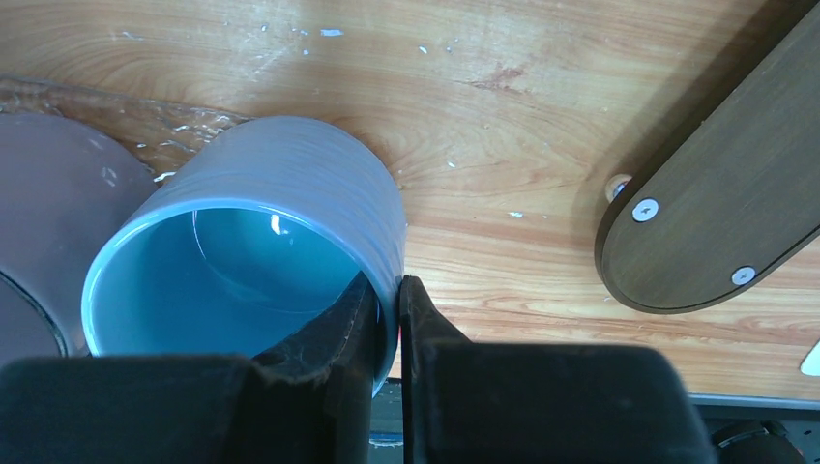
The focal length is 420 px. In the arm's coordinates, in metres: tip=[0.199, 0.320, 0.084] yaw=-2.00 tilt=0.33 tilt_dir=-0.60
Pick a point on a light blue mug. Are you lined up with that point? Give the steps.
Light blue mug: at (237, 253)
Where the gripper would land: (387, 193)
Offset right in the picture ≈ -0.066 m
Offset up in the picture ≈ -0.009 m
Picture right, in the arm's axes = (cos(yaw), sin(yaw)) = (cos(-2.00), sin(-2.00)) = (-0.416, -0.909)
Picture up, in the arm's axes = (-sin(yaw), cos(yaw)) = (0.909, -0.416)
Move = offset right × picture right + offset up × picture up = -0.066 × (-0.416, -0.909) + (-0.009) × (0.909, -0.416) = (0.019, 0.064) m
New position = tip + move = (0.199, 0.320) + (0.019, 0.064) = (0.218, 0.384) m
Length of the move = √(0.019² + 0.064²) = 0.067 m
Lined up (within 0.02 m)? 0.067 ≥ 0.02, so no
